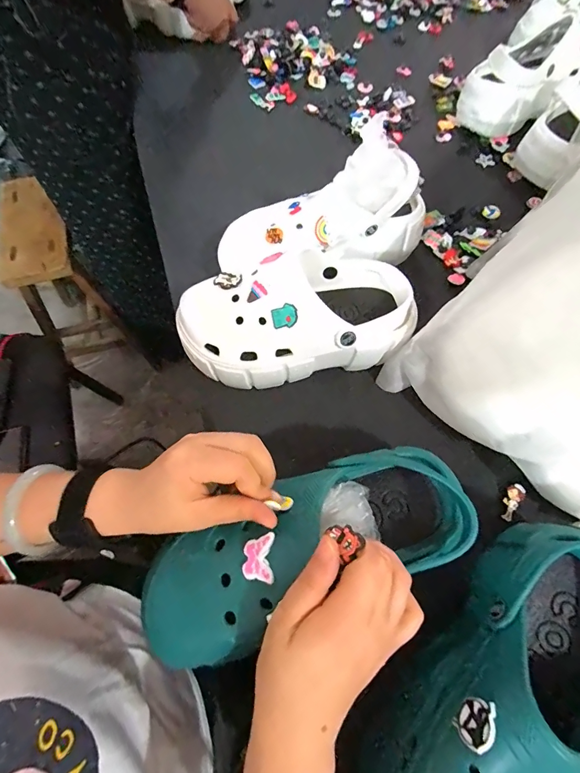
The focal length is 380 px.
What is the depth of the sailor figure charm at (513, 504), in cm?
37.0
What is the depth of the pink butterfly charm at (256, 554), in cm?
26.0
